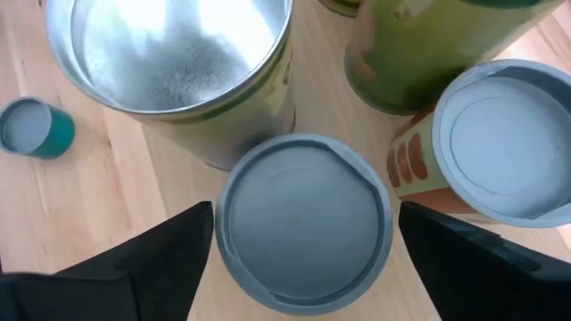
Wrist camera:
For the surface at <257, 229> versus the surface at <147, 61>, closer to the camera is the surface at <147, 61>.
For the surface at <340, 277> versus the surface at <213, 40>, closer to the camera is the surface at <213, 40>.
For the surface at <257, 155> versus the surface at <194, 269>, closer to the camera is the surface at <194, 269>.
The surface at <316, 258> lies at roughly four inches from the camera.
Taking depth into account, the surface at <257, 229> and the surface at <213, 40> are three inches apart.
